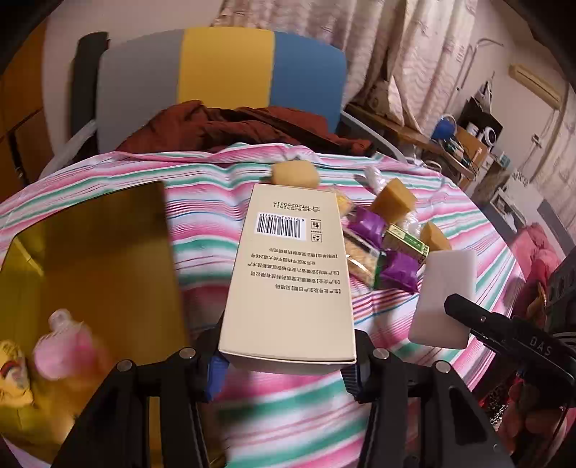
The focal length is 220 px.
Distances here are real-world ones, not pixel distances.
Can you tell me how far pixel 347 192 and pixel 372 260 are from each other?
0.174 metres

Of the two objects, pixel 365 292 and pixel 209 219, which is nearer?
pixel 365 292

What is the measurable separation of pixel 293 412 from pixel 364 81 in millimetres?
1424

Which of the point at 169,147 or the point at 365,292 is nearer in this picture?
the point at 365,292

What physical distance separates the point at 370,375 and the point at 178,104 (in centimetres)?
63.8

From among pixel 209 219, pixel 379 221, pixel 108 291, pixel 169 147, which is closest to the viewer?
pixel 108 291

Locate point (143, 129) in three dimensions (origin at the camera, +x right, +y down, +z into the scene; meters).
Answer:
(-0.350, -0.306, 0.409)

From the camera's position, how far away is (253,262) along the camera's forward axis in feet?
0.322

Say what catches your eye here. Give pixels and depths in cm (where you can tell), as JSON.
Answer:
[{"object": "yellow bin", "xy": [90, 252]}, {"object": "long beige box", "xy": [288, 270], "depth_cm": 9.8}, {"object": "pink bottle", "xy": [61, 342]}, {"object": "dark red garment", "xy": [234, 126], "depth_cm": 45.1}]

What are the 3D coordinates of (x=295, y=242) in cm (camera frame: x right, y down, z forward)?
(0.6, -0.4, 10.7)

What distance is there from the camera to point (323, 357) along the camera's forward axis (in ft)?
0.246

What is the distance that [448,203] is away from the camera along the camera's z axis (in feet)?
1.612

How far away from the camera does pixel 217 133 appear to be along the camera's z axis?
17.40 inches

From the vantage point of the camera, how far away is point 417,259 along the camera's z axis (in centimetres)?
26.8

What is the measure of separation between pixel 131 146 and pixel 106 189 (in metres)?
0.184

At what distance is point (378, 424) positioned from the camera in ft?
0.147

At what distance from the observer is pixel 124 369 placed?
6.1 cm

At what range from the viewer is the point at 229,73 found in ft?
2.091
